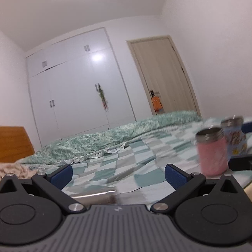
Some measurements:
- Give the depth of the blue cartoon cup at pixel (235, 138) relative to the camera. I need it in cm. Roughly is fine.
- 31 cm, roughly.
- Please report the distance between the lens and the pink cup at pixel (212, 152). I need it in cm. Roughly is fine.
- Maybe 29 cm.
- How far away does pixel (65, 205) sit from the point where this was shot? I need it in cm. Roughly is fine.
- Estimated at 6 cm.
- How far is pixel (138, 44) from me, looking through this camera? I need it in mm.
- Roughly 2403 mm from the viewpoint.
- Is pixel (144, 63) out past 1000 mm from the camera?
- yes
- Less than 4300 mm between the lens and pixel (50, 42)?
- yes
